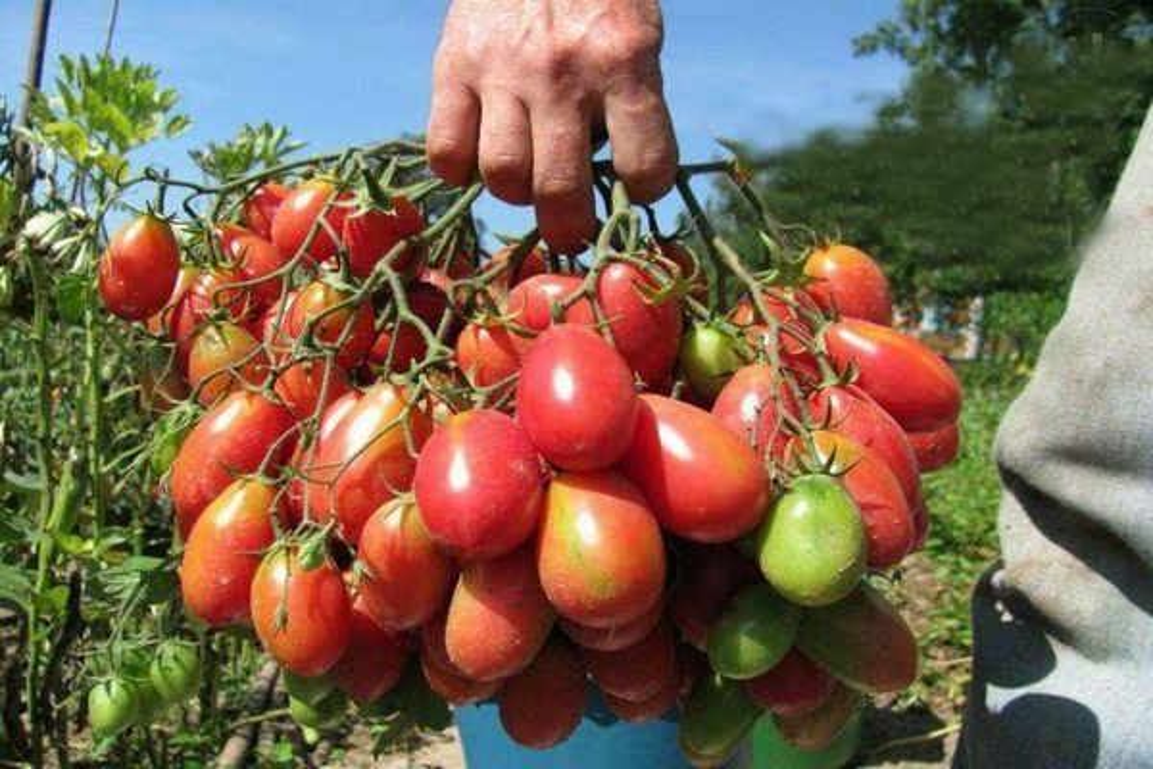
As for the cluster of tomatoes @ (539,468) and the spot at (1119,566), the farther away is the spot at (1119,566).
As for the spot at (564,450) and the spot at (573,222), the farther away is the spot at (573,222).
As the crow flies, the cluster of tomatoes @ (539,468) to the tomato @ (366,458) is 7 cm.
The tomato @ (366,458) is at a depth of 76 cm.
